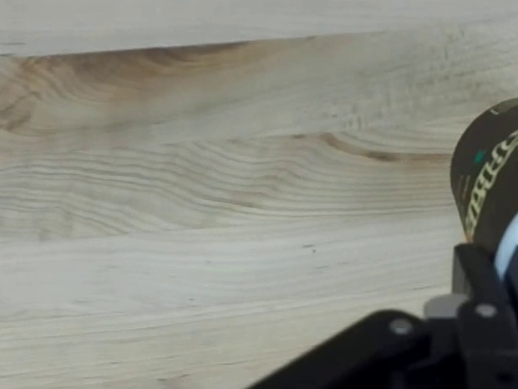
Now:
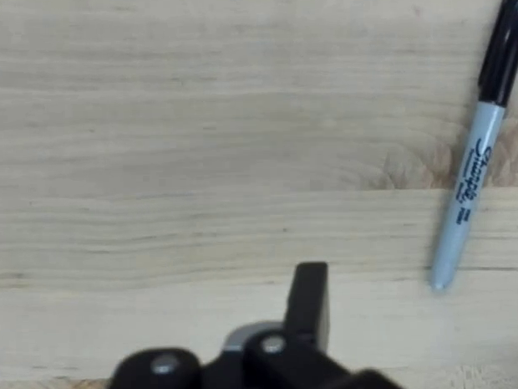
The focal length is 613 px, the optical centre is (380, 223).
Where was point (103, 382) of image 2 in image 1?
[52, 60]
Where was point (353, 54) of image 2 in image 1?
out of view
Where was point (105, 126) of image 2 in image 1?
out of view
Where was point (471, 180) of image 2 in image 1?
out of view
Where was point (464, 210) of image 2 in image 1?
out of view
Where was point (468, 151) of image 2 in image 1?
out of view
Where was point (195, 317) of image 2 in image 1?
out of view
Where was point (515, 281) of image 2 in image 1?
out of view
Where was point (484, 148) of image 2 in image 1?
out of view
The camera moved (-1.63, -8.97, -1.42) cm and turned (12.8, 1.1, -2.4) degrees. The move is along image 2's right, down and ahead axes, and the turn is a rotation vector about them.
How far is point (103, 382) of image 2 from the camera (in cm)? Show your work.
Match in image 1: (52, 60)
Lens distortion: small
With the camera's turn undone = (52, 60) rotated by (-12.8, -1.1, 2.4) degrees = (53, 186)
Parallax in y = 186 - 382 = -196 px
Pixels from centre = 186 - 223 = -37 px
Depth = (focal length * move down - pixels from centre * move ahead) / parallax = (613 * (-8.97) - (-37) * (-1.42)) / (-196) = (-5498.61 - 52.54) / (-196) = -5551.15 / (-196) = 28.3 cm
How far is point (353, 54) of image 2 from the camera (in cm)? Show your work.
Match in image 1: out of view, so can't triangulate
Depth by eye ~ 26.6 cm
